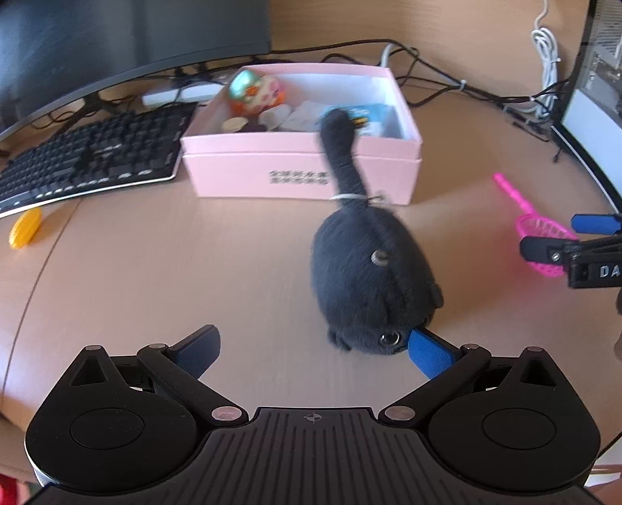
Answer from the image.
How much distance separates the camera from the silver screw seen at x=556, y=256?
0.155m
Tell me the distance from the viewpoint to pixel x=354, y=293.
0.143m
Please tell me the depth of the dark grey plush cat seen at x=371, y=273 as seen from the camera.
0.141m
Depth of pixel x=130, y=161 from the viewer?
0.269m
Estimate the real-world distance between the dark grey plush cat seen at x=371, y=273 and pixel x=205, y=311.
0.124m
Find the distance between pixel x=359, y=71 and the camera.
0.327m
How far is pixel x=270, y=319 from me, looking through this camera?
0.197m
